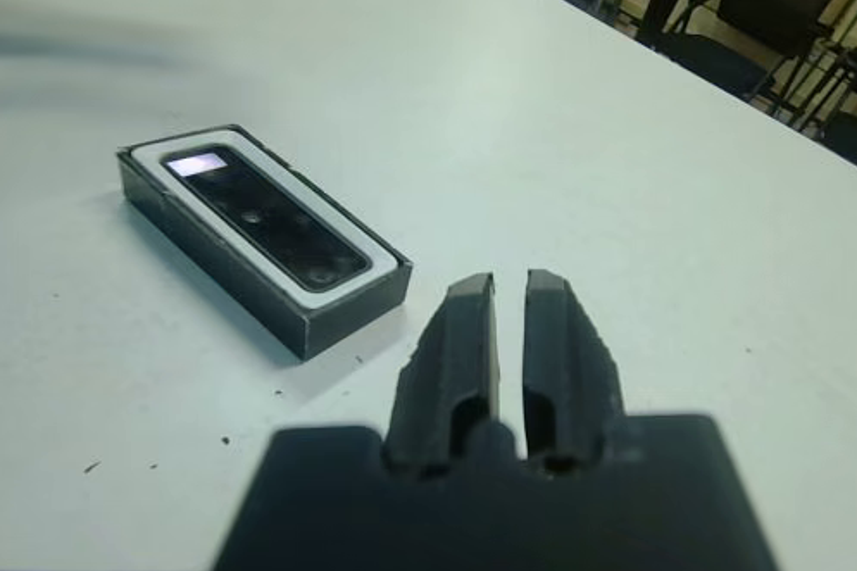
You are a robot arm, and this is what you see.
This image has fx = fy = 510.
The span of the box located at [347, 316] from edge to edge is 5.3cm.
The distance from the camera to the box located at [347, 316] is 17.8cm.
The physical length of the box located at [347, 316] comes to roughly 10.7cm.
